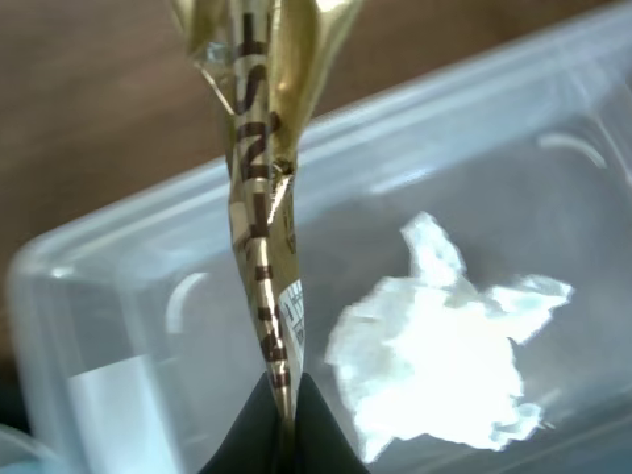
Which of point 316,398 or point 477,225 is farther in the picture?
point 477,225

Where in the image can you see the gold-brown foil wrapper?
(261, 198)

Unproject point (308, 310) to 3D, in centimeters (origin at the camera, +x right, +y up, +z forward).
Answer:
(-0.5, -4.3, 25.5)

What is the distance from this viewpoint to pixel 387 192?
0.27 meters

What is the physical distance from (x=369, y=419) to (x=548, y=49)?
10.02 inches

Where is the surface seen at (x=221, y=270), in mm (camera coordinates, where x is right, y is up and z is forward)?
(-58, -21, 260)

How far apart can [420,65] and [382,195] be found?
0.09m

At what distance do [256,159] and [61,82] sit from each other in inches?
11.23

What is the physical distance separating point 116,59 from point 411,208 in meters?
0.22

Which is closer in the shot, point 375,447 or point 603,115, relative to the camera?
point 375,447

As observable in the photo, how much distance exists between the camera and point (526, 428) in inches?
9.44

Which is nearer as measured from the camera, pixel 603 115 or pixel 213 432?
pixel 213 432

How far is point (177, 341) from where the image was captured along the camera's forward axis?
0.831ft

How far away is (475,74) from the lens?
28.1 cm

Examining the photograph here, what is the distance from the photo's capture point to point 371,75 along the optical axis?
28.4cm

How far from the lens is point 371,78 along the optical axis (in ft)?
0.93

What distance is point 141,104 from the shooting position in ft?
0.91

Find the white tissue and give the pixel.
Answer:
(433, 344)

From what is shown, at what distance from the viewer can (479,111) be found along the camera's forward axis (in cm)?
27.7
